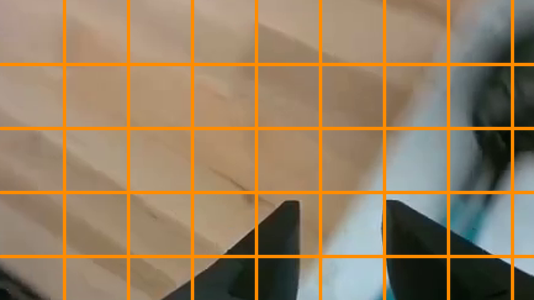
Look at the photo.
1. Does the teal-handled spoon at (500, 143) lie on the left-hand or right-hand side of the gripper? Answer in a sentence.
For alignment with the teal-handled spoon at (500, 143), the direction of travel is right.
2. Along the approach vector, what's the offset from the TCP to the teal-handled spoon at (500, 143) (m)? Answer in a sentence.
Counting only the direction the gripper points, the teal-handled spoon at (500, 143) is ahead of the jaw tips by 0.069 m.
